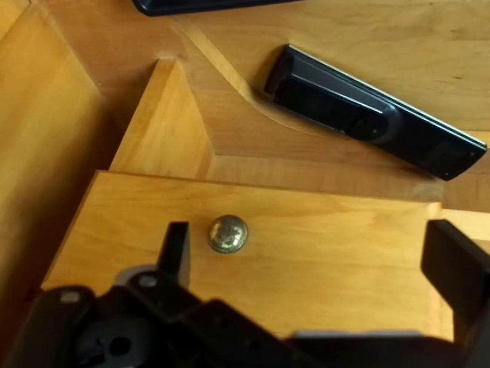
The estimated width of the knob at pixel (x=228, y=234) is 2.0cm.
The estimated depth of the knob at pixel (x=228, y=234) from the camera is 22.1cm.
